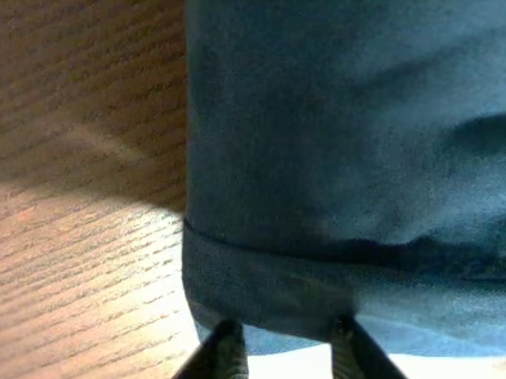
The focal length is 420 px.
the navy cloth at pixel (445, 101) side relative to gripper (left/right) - right
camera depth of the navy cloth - 111 millimetres
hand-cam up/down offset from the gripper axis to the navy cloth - 45 millimetres up
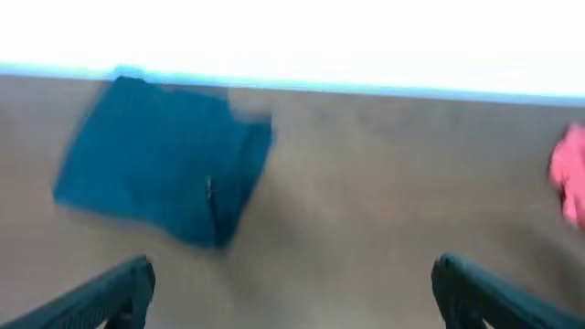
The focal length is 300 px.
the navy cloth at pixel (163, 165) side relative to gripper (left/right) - left
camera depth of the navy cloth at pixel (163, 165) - 450 millimetres
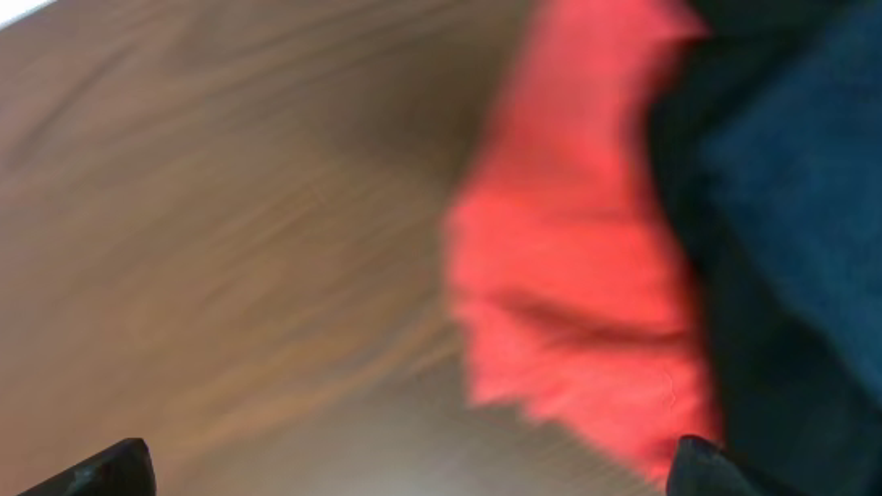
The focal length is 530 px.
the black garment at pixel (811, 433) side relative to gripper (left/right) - right
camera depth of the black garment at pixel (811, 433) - 264 millimetres
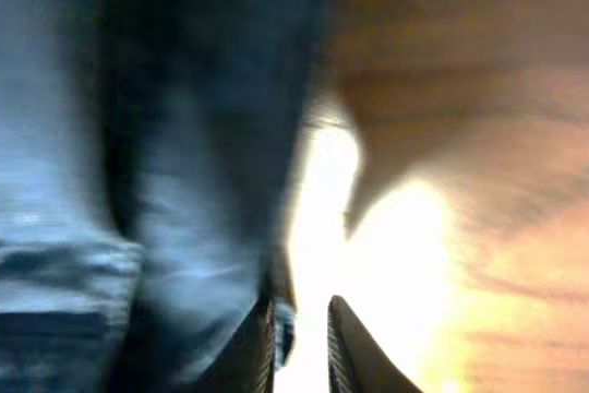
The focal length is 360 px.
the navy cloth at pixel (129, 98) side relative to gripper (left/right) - left
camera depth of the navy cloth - 76 millimetres
